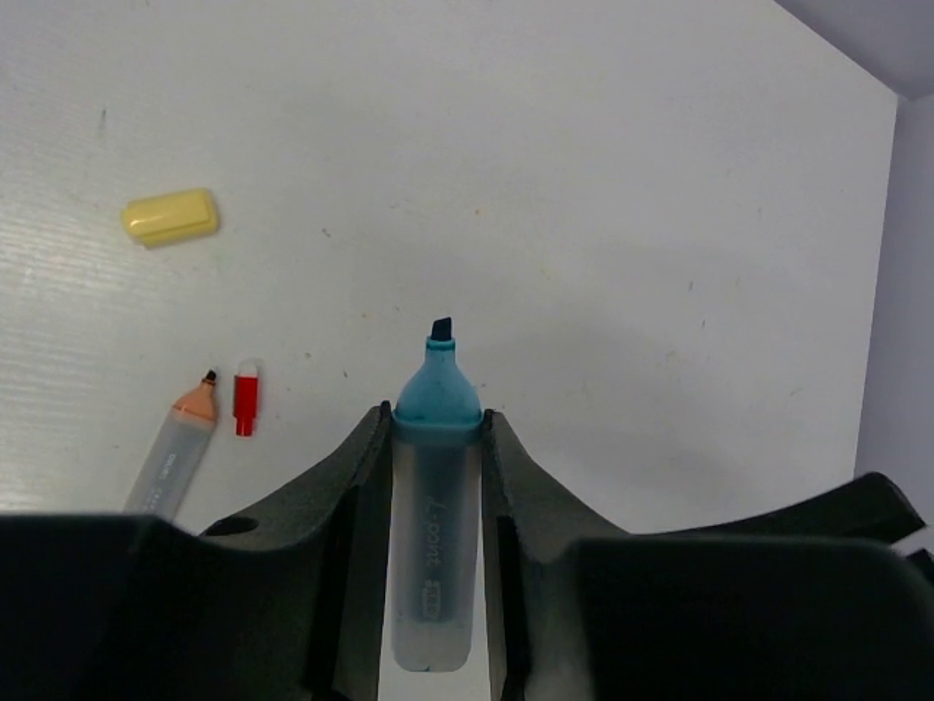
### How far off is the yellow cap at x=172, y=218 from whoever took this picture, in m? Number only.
0.30

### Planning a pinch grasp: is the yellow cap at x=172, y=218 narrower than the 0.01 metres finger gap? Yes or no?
no

